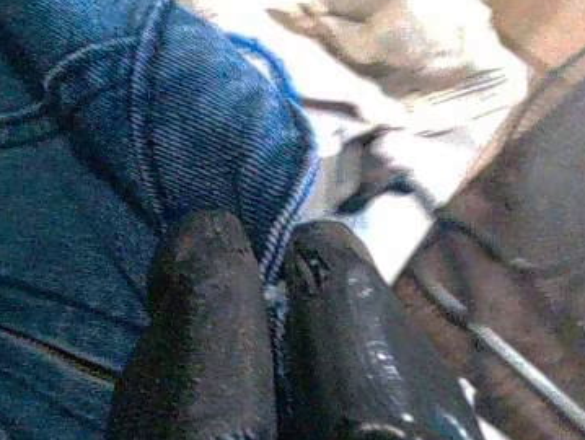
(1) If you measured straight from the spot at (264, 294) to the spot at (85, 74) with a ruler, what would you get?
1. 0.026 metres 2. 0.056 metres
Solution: 2
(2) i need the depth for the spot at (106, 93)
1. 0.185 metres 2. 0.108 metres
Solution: 2
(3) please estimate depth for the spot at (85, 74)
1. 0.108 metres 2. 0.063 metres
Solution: 1
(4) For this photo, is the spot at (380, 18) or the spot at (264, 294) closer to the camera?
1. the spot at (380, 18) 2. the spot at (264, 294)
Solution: 2
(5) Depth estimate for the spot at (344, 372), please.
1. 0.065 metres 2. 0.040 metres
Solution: 1
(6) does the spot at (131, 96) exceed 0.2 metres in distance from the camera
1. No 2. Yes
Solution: 1
